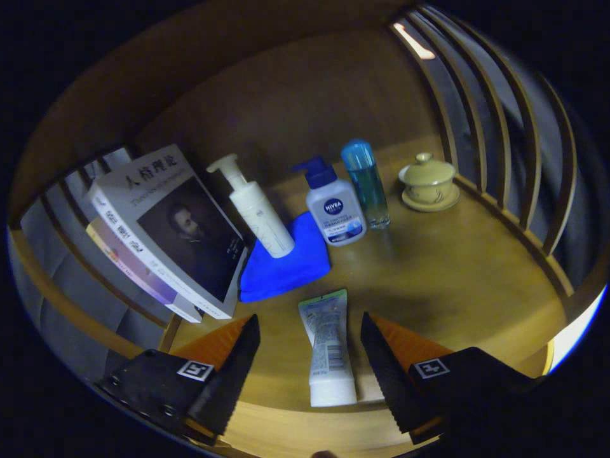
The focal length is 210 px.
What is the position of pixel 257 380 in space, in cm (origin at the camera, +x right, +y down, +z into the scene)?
(-5.4, 18.2, 15.8)

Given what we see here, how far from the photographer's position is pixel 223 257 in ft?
0.96

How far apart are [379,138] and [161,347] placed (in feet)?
1.69

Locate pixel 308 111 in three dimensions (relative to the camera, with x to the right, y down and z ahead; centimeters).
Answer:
(0.3, -19.9, 26.0)

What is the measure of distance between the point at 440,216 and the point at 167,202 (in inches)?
14.26

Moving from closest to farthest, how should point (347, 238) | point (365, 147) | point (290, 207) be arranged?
1. point (365, 147)
2. point (347, 238)
3. point (290, 207)

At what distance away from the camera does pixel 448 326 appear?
13.1 centimetres

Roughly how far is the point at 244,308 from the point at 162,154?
273 mm

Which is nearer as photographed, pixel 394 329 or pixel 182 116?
pixel 394 329

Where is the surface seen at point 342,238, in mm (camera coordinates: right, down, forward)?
(50, 14, 271)

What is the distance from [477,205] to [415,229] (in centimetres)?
11.5

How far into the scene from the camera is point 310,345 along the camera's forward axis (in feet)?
0.59

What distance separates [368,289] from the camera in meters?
0.21

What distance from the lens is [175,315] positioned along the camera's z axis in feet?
0.91

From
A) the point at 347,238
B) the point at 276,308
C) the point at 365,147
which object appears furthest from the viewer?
the point at 347,238

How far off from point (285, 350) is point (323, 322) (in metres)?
0.06

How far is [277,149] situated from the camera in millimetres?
301

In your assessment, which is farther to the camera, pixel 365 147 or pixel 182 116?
pixel 182 116

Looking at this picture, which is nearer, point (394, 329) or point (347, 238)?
point (394, 329)

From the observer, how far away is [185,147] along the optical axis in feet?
0.95

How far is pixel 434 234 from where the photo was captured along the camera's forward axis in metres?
0.23

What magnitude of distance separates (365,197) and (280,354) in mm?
231

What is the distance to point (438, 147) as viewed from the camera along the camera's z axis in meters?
0.27
